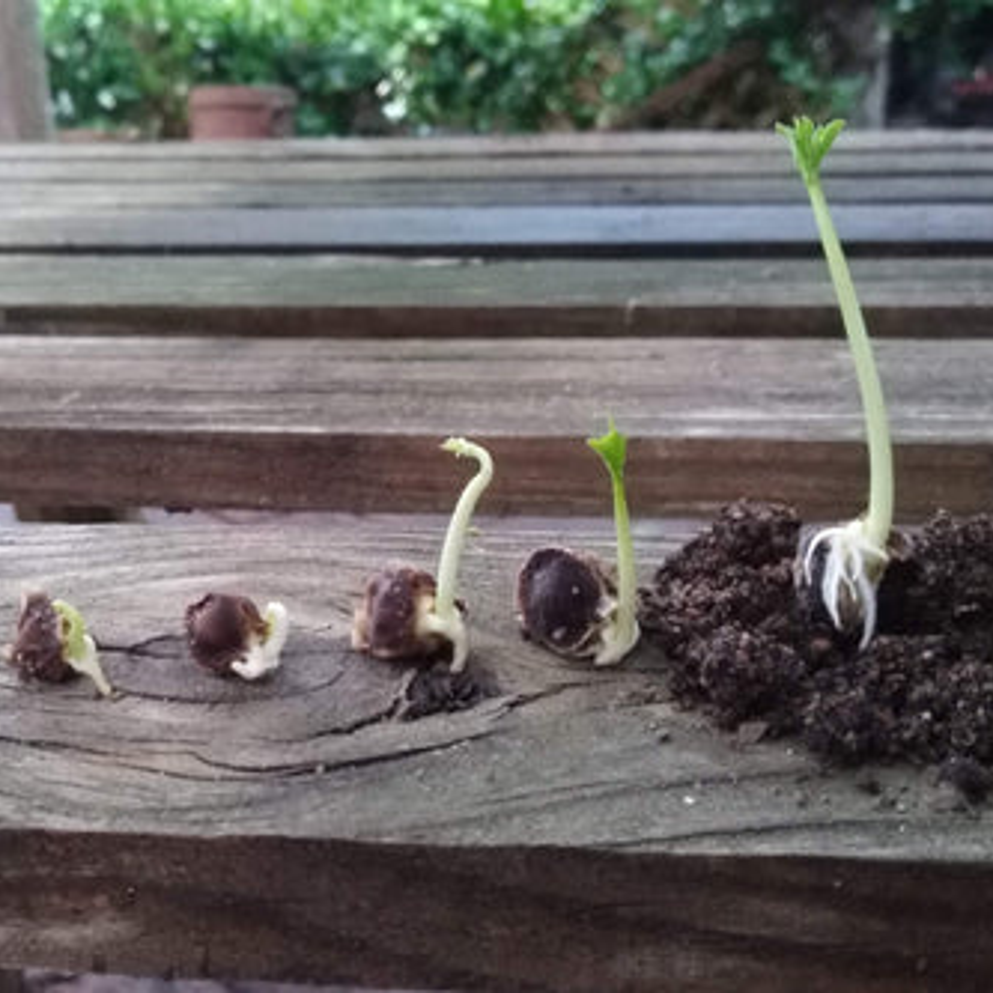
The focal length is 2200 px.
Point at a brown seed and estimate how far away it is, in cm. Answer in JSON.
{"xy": [565, 600], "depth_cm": 23.4}
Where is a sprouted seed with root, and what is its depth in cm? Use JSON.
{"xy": [869, 535], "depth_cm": 22.7}
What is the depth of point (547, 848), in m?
0.21
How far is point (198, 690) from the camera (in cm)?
23.6
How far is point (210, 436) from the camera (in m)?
0.31
